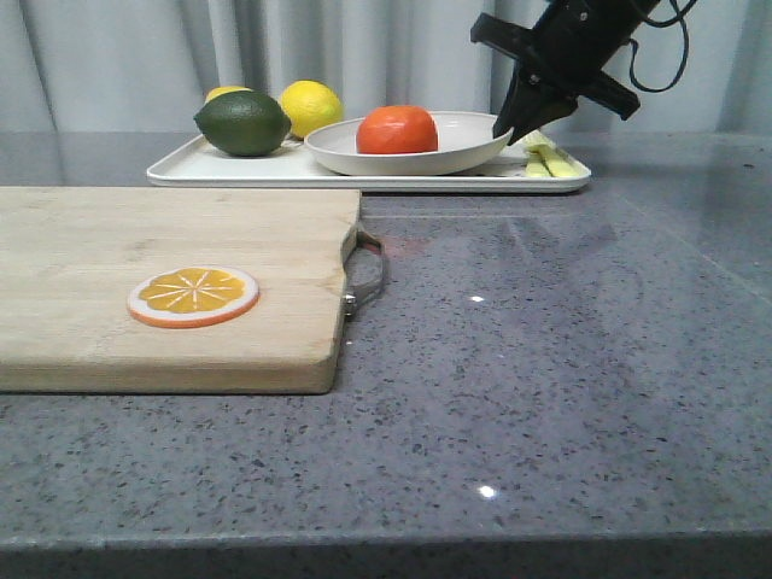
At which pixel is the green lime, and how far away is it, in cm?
(232, 124), 57.2 cm
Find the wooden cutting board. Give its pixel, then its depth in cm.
(158, 316), 24.8 cm
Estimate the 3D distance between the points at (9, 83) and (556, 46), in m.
0.64
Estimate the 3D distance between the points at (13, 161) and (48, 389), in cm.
65.2
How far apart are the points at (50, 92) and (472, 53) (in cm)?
52.5
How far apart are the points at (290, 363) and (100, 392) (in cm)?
7.5
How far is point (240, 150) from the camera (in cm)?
58.3
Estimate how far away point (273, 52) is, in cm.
73.8
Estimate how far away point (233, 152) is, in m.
0.59
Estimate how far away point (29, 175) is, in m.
0.76
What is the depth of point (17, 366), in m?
0.23
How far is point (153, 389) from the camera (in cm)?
23.1
